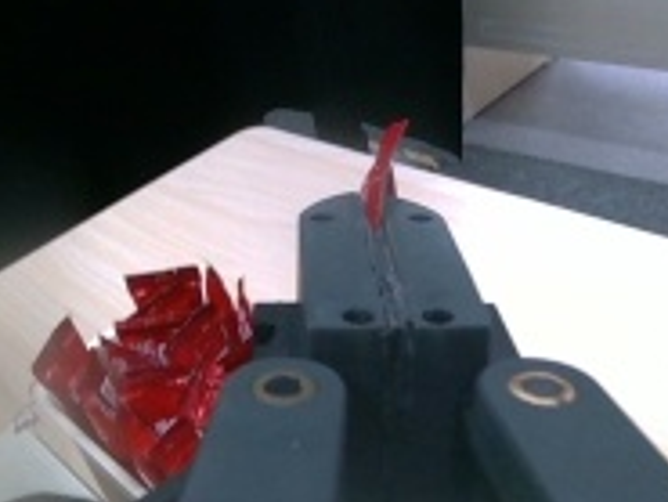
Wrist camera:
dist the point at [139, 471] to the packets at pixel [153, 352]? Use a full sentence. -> The distance from the point at [139, 471] to the packets at pixel [153, 352] is 4 centimetres.
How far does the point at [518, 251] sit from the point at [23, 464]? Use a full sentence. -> The 3D distance between the point at [23, 464] and the point at [518, 251] comes to 35 centimetres.
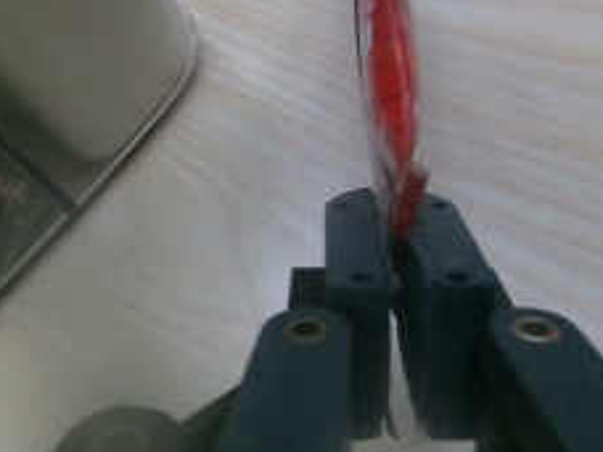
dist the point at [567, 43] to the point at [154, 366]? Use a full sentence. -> The distance from the point at [567, 43] to the point at [154, 366] is 15 centimetres.
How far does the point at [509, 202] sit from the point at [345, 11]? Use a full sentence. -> The 3D distance between the point at [345, 11] and the point at [509, 202] comes to 9 centimetres.
